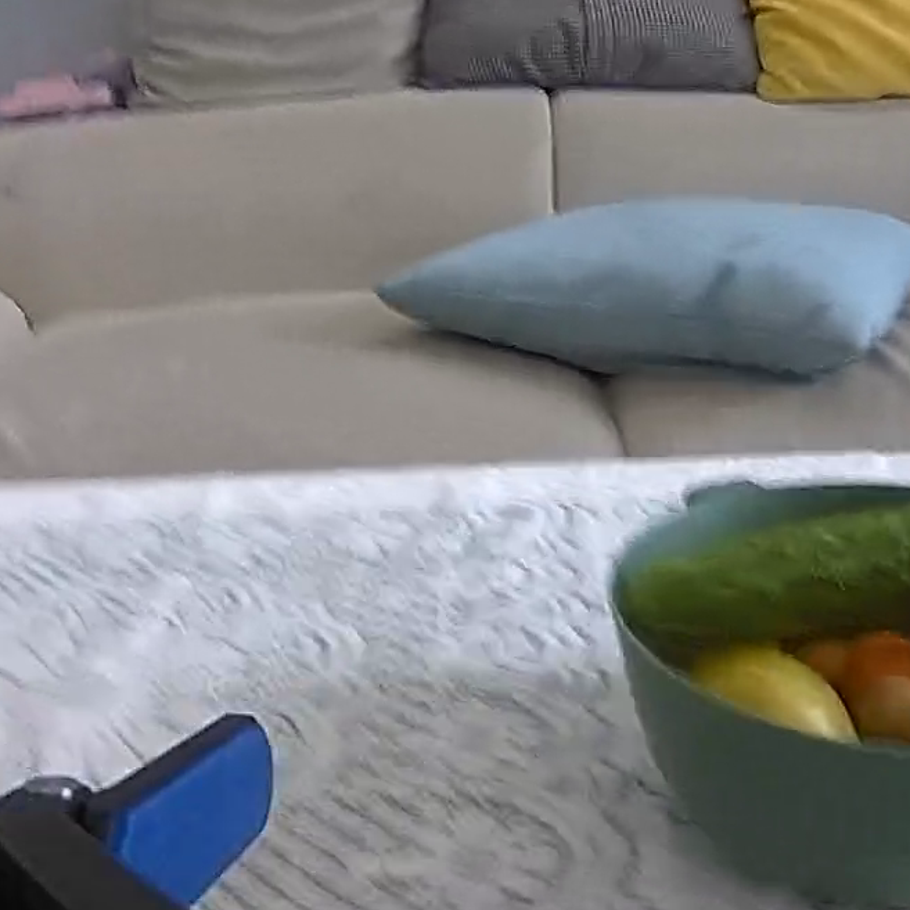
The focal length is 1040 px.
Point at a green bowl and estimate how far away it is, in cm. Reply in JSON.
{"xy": [806, 795], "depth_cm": 26.6}
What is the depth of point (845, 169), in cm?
140.2
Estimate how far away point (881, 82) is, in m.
1.413
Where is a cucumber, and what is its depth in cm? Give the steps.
Location: (844, 568)
Endpoints: (839, 511), (861, 632)
Span in the image = sqrt((861 - 839)^2 + (632 - 511)^2) = 123 px
True span ≈ 4.1 cm
Distance = focal length * true span / span in the image = 1040 * 4.1 / 123 = 34.7 cm
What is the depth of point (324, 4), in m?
1.338
